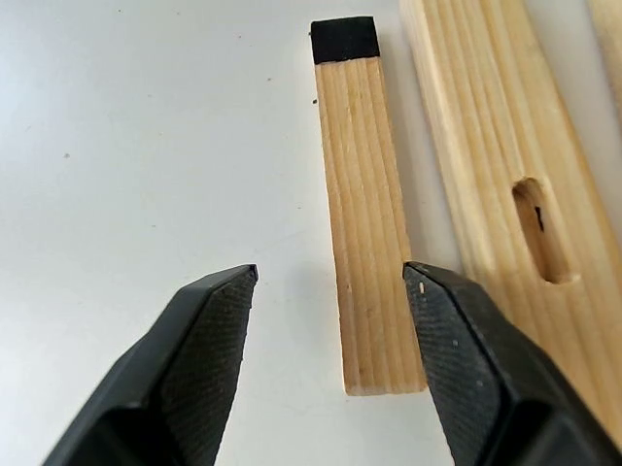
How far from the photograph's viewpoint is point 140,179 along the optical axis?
0.440 feet

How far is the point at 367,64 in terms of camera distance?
12.6 cm

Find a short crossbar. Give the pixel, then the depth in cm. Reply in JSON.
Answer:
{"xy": [364, 215], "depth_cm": 11.3}

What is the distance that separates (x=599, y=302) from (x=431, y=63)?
10.5 centimetres

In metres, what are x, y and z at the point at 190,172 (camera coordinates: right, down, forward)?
(-0.059, -0.036, 0.134)

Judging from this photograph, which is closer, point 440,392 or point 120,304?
point 440,392

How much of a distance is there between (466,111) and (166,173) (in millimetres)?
128

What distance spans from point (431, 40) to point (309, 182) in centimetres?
7.5

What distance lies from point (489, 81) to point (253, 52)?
0.348ft

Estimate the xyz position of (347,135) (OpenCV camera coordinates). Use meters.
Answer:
(0.011, -0.048, 0.120)

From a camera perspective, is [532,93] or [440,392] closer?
[440,392]

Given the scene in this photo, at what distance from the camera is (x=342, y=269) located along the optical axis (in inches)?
4.30

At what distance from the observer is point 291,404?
4.22 inches

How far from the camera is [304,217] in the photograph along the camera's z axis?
0.404ft

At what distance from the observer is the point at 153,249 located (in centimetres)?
12.6

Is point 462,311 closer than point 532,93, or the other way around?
point 462,311

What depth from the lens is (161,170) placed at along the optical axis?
134mm

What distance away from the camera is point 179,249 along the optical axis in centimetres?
12.5
